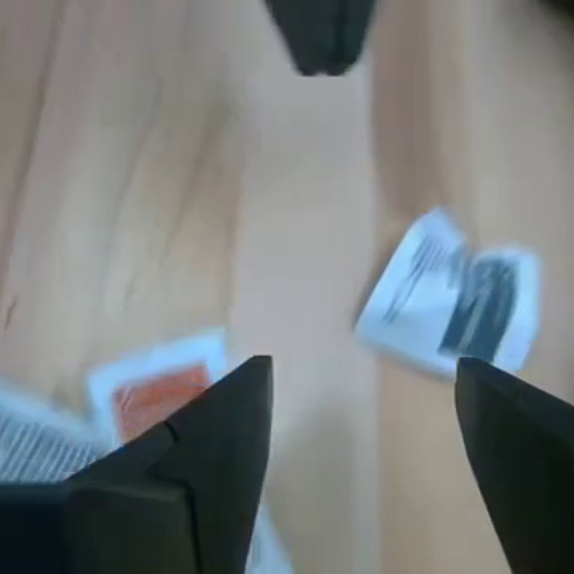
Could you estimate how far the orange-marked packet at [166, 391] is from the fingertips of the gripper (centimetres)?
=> 4.7 cm
